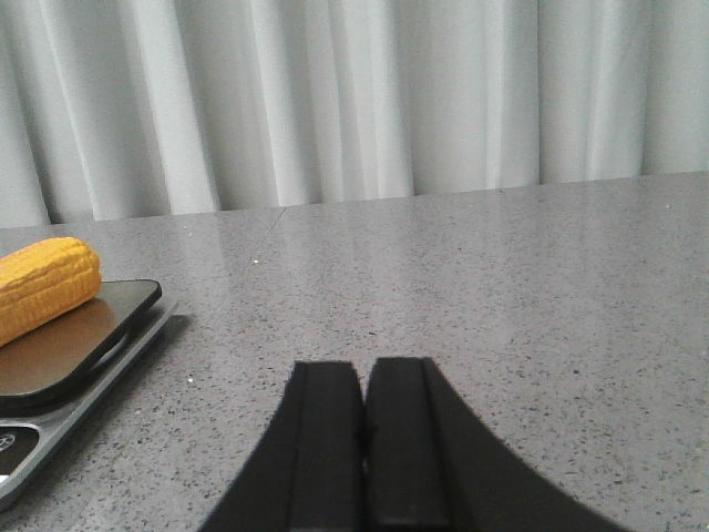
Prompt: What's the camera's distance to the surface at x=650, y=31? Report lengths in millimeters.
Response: 631 mm

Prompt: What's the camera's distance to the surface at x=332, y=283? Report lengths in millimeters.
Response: 453 mm

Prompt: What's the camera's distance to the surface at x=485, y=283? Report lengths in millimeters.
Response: 424 mm

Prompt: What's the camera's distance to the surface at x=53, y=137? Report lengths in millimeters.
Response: 728 mm

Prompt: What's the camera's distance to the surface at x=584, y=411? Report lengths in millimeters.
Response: 270 mm

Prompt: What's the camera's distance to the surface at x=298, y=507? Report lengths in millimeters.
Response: 69 mm

